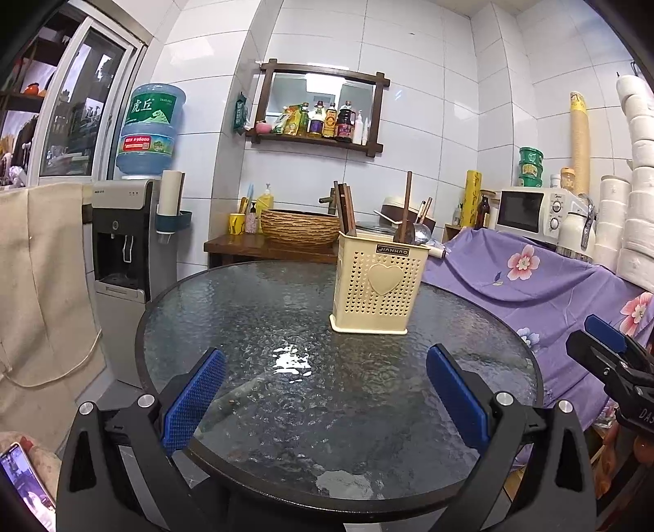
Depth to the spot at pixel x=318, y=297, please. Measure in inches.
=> Looks like 21.6 inches.
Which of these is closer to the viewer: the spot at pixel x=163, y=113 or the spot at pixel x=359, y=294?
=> Pretty sure it's the spot at pixel x=359, y=294.
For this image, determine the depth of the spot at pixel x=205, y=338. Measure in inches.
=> Around 12.8 inches.
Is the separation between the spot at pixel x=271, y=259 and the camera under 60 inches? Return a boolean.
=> True
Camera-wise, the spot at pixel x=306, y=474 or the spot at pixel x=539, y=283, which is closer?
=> the spot at pixel x=306, y=474
